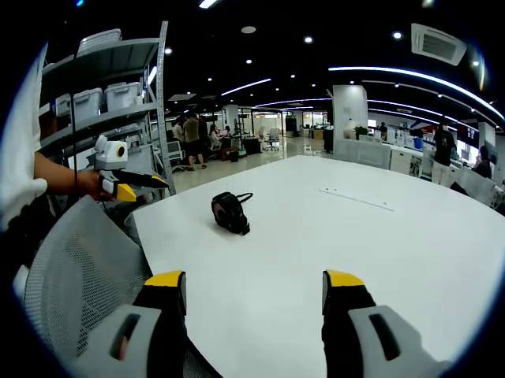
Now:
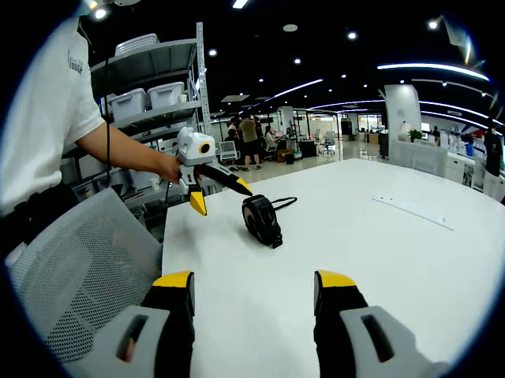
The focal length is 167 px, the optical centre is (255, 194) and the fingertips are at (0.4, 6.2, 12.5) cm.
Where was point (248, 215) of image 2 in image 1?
[218, 210]
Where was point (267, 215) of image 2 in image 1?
[237, 208]
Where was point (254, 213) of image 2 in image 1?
[225, 207]
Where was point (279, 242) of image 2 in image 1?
[247, 230]
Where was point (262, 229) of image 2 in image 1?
[232, 220]
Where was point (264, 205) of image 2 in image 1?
[233, 200]
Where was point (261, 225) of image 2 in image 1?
[231, 217]
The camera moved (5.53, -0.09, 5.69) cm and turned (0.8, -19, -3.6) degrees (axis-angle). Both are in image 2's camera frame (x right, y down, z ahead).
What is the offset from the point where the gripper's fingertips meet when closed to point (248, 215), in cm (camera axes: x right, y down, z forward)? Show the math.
Same point in image 1: (218, 210)
Lens distortion: small
With the camera's turn undone = (218, 210) rotated by (-0.8, 19, 3.6) degrees = (273, 211)
Disparity in x = 273 - 248 = 25 px
Pixels from centre = 273 - 255 = 18 px
Depth = (focal length * move right - pixels from centre * move ahead) / disparity = (167 * 5.53 - 18 * 5.69) / 25 = (923.51 - 102.42) / 25 = 821.09 / 25 = 32.8 cm
Right of the camera = (x - centre x) * depth / focal length = (248 - 255) * 32.8 / 167 = -1.4 cm
Down from the camera = (y - centre y) * depth / focal length = (215 - 194) * 32.8 / 167 = 4.1 cm
Offset = (right, down, depth) - fingertips = (-1.4, 4.1, 32.8) - (0.4, 6.2, 12.5) = (-1.8, -2.1, 20.3) cm
If I closed now, would that point be between the fingertips? no
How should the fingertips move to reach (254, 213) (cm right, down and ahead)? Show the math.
Same point in image 1: (225, 207)
Lens distortion: small
With the camera's turn undone = (225, 207) rotated by (-0.8, 19, 3.6) degrees = (280, 209)
Disparity in x = 280 - 254 = 26 px
Pixels from centre = 280 - 255 = 25 px
Depth = (focal length * move right - pixels from centre * move ahead) / disparity = (167 * 5.53 - 25 * 5.69) / 26 = (923.51 - 142.25) / 26 = 781.26 / 26 = 30.0 cm
Right of the camera = (x - centre x) * depth / focal length = (254 - 255) * 30.0 / 167 = -0.2 cm
Down from the camera = (y - centre y) * depth / focal length = (213 - 194) * 30.0 / 167 = 3.4 cm
Offset = (right, down, depth) - fingertips = (-0.2, 3.4, 30.0) - (0.4, 6.2, 12.5) = (-0.6, -2.8, 17.5) cm
If I closed now, would that point be between the fingertips? no
